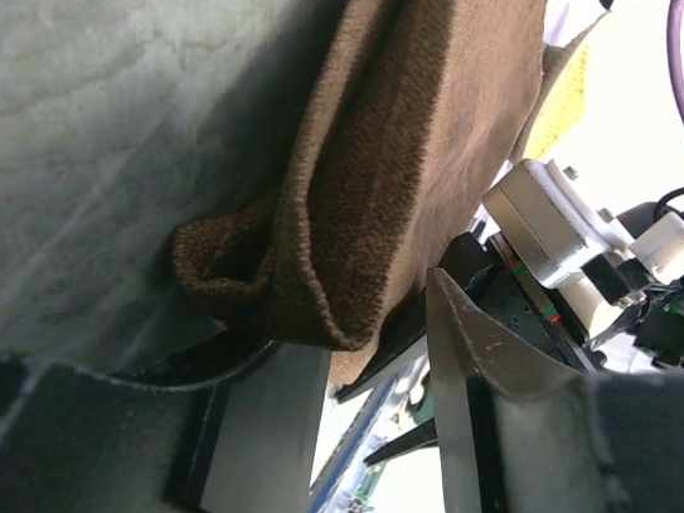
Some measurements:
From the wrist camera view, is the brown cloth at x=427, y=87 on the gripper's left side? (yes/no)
no

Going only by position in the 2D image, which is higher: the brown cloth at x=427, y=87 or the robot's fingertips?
the brown cloth at x=427, y=87

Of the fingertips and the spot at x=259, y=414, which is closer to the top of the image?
the fingertips

